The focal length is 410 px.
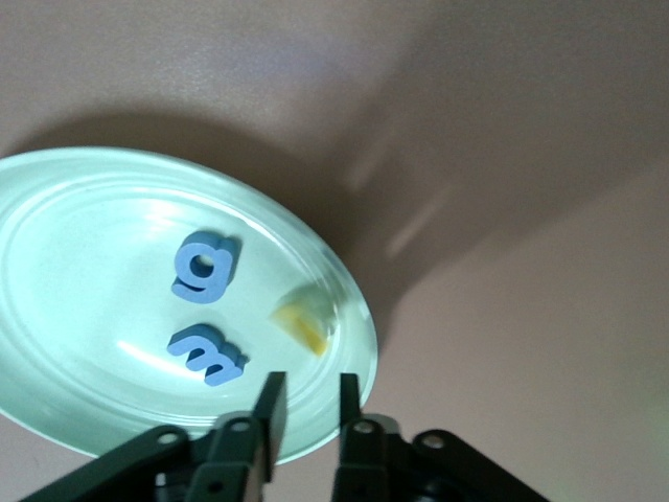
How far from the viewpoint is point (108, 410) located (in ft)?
0.77

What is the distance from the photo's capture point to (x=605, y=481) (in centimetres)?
28.7

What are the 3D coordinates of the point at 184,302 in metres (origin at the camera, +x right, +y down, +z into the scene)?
(-0.074, 0.023, 0.195)

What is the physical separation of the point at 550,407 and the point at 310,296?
0.546 ft

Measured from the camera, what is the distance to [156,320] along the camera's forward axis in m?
0.20

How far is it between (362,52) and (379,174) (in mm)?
45

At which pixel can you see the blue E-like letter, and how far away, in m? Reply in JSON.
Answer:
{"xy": [207, 355], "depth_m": 0.205}

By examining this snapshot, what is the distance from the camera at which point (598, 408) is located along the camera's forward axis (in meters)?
0.24

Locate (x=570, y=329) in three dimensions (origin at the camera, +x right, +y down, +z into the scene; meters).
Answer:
(0.119, 0.038, 0.206)

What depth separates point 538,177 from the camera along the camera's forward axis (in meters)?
0.16

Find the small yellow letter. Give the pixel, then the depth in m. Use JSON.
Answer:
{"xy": [304, 319], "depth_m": 0.193}

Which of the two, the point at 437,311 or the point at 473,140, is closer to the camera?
the point at 473,140

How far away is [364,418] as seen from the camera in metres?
0.12

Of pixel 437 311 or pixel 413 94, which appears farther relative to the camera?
pixel 437 311

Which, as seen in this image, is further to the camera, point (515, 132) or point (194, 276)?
point (194, 276)

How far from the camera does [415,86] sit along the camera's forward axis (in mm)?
143

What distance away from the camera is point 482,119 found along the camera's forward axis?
149 millimetres

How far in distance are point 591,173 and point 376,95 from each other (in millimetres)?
91

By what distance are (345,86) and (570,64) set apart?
78 millimetres
